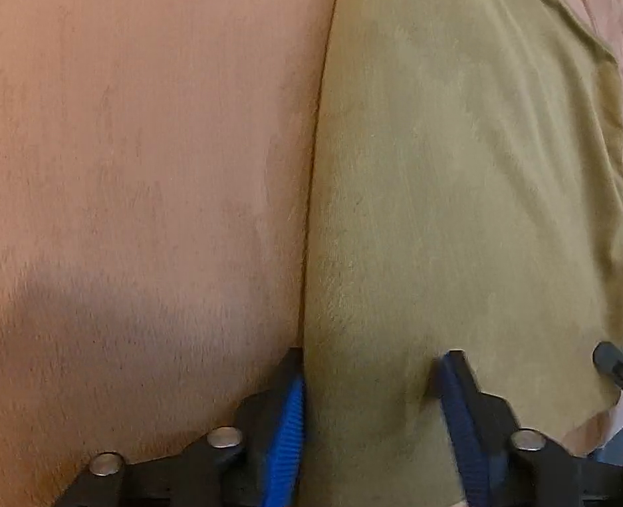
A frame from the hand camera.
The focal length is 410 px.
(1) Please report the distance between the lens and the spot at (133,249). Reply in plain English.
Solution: Approximately 3.5 inches.
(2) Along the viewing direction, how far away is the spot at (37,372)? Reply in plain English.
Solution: Looks like 2.8 inches.
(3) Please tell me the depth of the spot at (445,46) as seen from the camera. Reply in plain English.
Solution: I'd say 5.8 inches.
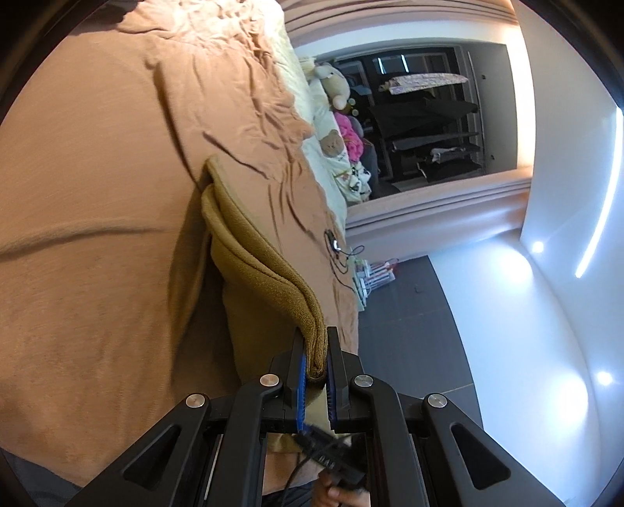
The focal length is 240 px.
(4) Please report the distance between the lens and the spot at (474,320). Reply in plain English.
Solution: Approximately 61.8 inches.
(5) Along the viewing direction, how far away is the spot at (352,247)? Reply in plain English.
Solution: Looks like 80.2 inches.
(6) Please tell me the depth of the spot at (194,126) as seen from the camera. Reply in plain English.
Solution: I'd say 10.3 inches.
